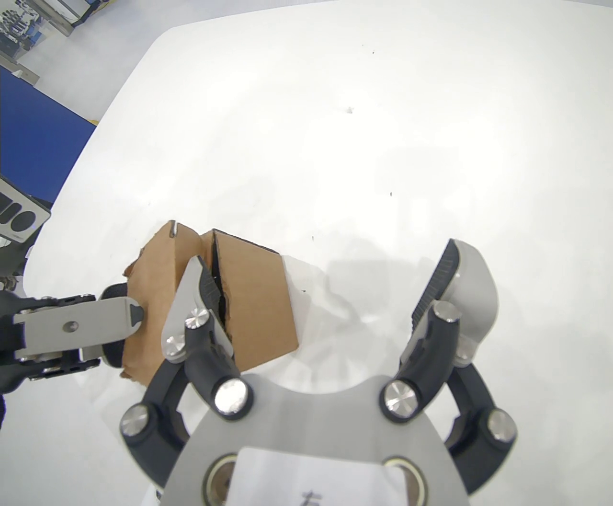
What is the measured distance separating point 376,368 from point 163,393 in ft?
0.449

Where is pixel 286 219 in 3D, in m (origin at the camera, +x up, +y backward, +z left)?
(0.023, -0.222, 0.024)

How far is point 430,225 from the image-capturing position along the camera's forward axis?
17.8cm

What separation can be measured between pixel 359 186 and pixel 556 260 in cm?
14.7

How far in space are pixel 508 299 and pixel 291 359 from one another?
0.520ft

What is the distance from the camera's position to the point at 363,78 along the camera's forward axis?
9.53 inches

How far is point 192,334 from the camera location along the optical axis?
0.250 feet

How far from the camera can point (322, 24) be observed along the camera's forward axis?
11.43 inches

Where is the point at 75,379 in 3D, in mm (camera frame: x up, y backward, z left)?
(-169, -257, 297)

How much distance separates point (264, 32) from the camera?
334mm

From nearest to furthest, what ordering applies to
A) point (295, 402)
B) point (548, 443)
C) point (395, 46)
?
point (295, 402) < point (548, 443) < point (395, 46)

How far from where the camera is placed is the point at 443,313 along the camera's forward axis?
77 millimetres

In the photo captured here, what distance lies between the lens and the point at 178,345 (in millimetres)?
75

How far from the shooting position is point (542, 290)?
14.4cm

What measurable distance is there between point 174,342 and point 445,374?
0.086m

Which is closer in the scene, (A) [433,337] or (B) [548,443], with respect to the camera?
(A) [433,337]

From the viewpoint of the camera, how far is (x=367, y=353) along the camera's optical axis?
0.167m

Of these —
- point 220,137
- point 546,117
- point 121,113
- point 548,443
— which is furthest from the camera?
point 121,113

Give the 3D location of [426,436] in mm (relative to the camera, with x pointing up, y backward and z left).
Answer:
(-44, -50, -26)

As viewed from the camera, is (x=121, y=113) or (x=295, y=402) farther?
(x=121, y=113)

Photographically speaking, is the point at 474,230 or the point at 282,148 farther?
the point at 282,148

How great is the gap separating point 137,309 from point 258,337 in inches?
2.72

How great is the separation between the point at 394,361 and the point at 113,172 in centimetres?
47.9
